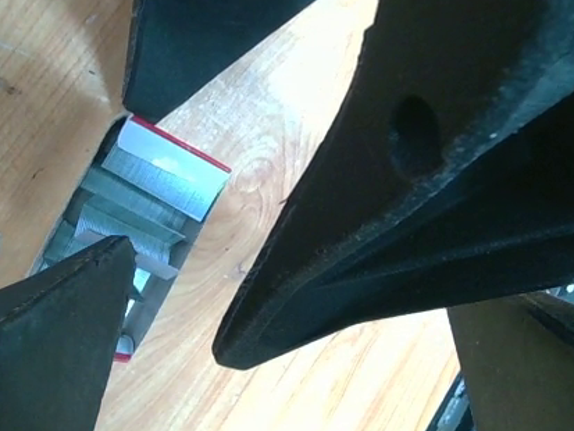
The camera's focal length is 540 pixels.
1. Tell me the distance between the camera and the spot at (278, 184). Use centimetres. Spell it out.
twenty centimetres
2. Would you say the spot at (369, 384) is behind the spot at (573, 114), depth-wise, from the camera's view? Reply YES or NO.
YES
3. How far away from the viewer does the spot at (63, 381) sit, in centimetres? Spell it out.
eleven centimetres
4. what is distance of the spot at (275, 88) to the camera
Use centimetres. Spell it out.
nineteen centimetres
